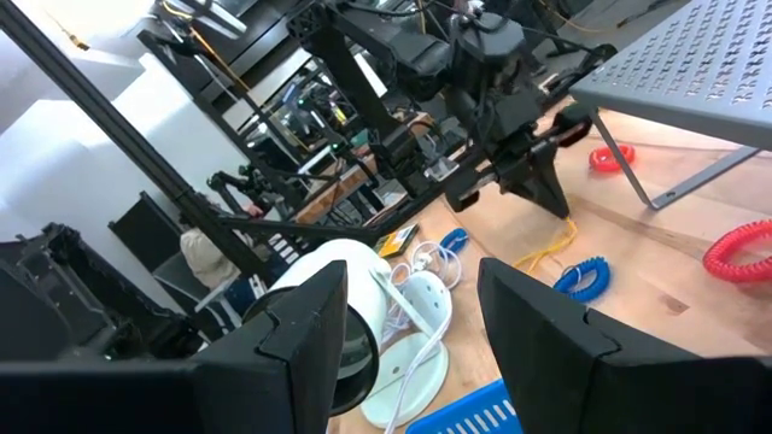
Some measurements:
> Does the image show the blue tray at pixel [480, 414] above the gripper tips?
No.
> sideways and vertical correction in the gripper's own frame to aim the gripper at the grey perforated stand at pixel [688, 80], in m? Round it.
0.16 m right, then 0.05 m up.
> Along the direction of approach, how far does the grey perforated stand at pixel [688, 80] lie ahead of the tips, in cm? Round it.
13 cm.
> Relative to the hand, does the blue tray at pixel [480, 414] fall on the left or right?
Right.
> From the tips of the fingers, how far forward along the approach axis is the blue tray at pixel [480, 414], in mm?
93 mm.
